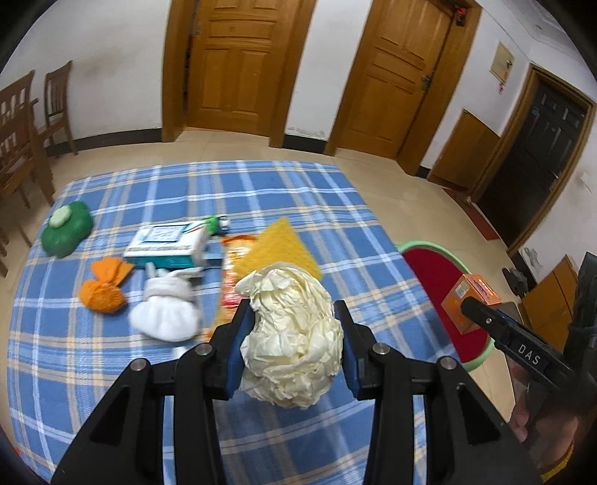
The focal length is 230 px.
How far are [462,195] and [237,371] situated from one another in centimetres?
287.1

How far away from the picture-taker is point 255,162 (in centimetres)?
39.5

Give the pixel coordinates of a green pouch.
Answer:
[67, 228]

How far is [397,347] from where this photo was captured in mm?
208

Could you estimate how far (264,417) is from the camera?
0.478 ft

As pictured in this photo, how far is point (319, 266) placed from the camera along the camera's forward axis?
26.3 cm

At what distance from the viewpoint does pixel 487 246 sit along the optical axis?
153.3 cm

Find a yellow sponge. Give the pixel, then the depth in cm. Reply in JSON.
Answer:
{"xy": [280, 243], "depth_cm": 21.1}

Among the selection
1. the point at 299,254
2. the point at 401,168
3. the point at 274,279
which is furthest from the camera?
the point at 401,168

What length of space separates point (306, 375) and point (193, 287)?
0.168 metres

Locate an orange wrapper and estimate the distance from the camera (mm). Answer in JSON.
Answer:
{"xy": [105, 287], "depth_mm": 162}

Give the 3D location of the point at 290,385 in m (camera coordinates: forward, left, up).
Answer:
(0.081, 0.002, -0.056)

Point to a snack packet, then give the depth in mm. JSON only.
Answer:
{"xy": [229, 267], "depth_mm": 196}

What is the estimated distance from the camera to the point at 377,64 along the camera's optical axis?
136.5cm

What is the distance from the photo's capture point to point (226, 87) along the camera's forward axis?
4.876ft

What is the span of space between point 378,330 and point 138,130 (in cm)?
205.6

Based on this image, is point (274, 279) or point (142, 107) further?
point (142, 107)

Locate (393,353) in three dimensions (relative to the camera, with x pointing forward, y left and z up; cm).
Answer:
(7.1, -3.5, -3.8)

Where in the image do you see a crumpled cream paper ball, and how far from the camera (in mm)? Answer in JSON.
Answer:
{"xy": [295, 336], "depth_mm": 86}

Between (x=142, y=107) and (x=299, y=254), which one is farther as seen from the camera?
(x=142, y=107)

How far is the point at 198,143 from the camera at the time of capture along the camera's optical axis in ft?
5.085

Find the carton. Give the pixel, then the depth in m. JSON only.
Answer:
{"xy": [458, 306], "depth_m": 0.179}

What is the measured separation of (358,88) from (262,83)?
0.800 meters
